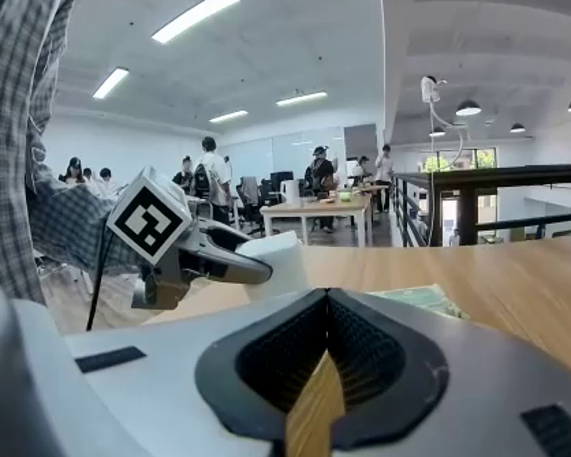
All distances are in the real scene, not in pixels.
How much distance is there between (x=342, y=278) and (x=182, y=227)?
1.411ft

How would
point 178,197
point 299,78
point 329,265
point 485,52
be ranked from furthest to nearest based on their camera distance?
point 299,78 → point 485,52 → point 329,265 → point 178,197

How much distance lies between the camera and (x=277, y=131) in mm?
5280

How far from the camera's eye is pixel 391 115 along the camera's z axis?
10.369 ft

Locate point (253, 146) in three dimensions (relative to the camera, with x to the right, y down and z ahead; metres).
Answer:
(-0.958, -2.263, 5.569)

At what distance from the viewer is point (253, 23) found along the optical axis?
7.875 feet

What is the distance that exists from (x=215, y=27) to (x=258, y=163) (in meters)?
3.42

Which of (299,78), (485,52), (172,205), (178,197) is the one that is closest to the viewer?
(172,205)

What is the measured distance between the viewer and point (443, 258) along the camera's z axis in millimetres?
511

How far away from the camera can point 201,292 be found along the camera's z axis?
0.58 meters

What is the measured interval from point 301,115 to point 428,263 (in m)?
5.40

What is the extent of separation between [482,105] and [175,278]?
22.999ft

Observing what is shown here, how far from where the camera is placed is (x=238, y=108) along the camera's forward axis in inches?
210.11

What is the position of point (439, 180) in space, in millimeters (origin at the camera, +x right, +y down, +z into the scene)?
(579, -166, 633)

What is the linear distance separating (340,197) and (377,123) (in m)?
3.52

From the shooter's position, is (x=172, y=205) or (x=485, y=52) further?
(x=485, y=52)

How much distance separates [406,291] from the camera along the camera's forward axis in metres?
0.31

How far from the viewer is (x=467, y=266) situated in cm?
43.1

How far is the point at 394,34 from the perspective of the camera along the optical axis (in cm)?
104.2

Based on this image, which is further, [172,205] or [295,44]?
[295,44]

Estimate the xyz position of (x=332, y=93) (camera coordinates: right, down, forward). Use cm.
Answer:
(109.2, -339.9, 441.3)

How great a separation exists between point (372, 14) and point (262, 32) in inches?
73.51

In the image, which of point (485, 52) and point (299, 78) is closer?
point (485, 52)
